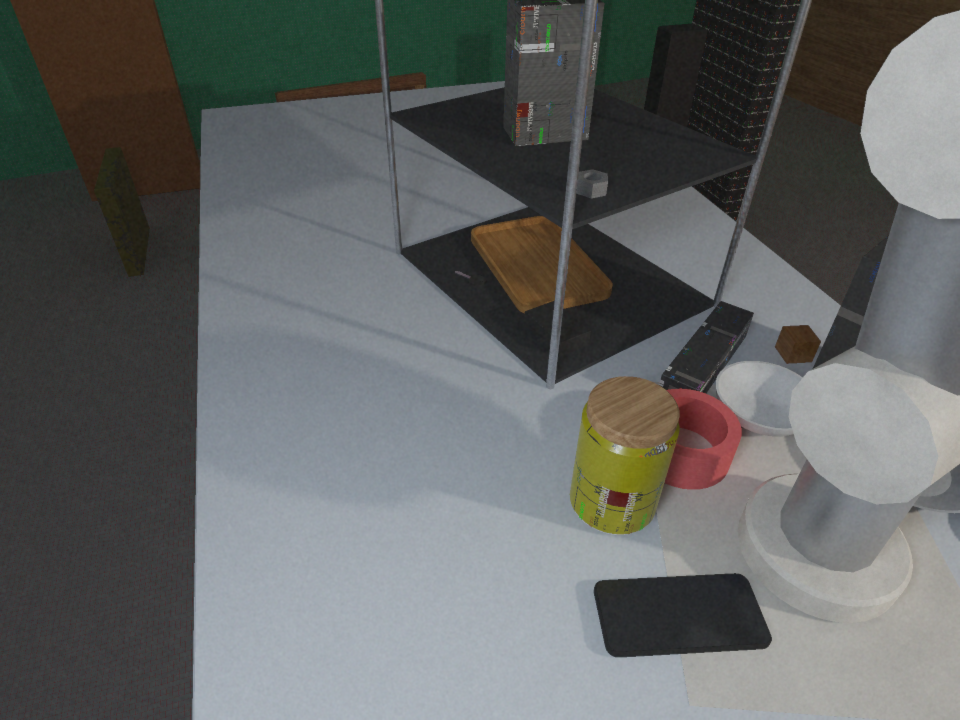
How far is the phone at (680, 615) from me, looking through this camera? The distance from the camera to the phone at (680, 615) is 57.0 cm.
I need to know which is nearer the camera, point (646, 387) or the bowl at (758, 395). In the depth comparison of point (646, 387) and the bowl at (758, 395), the closer one is point (646, 387).
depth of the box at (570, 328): From the look of it, the box at (570, 328) is 84.6 cm from the camera.
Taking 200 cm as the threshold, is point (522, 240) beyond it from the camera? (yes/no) no
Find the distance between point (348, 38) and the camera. The distance from the camera to point (348, 38) is 352.9 cm.
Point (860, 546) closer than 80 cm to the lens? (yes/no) yes
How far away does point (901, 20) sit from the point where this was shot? In this image, the depth of point (901, 20) is roughly 350.3 cm.
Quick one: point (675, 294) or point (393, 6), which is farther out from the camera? Ranking point (393, 6) and point (675, 294) by depth, the farther comes out as point (393, 6).
